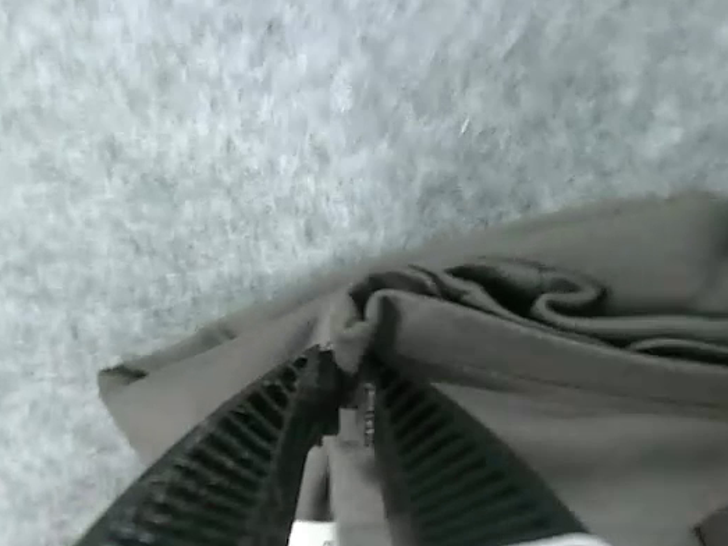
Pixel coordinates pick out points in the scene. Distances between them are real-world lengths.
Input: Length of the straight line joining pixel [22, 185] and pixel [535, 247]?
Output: 12.2 centimetres
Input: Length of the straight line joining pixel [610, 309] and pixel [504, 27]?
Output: 6.2 centimetres
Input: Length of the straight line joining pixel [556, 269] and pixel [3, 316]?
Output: 14.3 centimetres
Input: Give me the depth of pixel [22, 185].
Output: 15.7 centimetres
